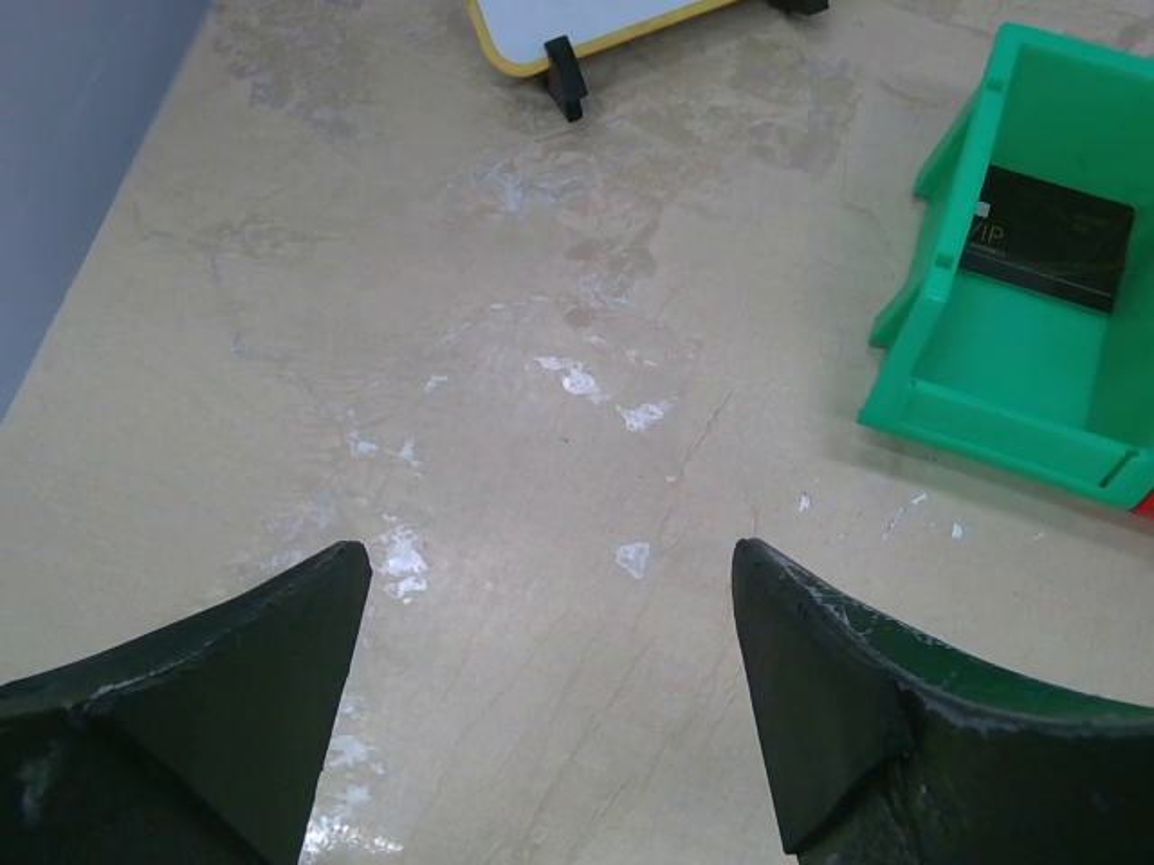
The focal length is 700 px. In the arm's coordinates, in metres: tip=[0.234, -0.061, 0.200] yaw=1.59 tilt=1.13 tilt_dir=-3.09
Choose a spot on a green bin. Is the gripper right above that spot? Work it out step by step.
Green bin: pixel (1019, 379)
Where the gripper would land: (586, 610)
Error right in the image ≈ 0.213 m
Error up in the image ≈ 0.109 m
Image right, in the arm's axes = (cos(yaw), sin(yaw)) = (cos(1.59), sin(1.59)) = (-0.019, 1.000)
Image up, in the arm's axes = (-sin(yaw), cos(yaw)) = (-1.000, -0.019)
Move = error right × image right + error up × image up = 0.213 × (-0.019, 1.000) + 0.109 × (-1.000, -0.019) = (-0.113, 0.211) m
Goal = tip + move = (0.234, -0.061) + (-0.113, 0.211) = (0.121, 0.150) m
Length of the move = √((-0.113)² + 0.211²) = 0.239 m
Lined up (within 0.02 m)? 0.239 ≥ 0.02, so no
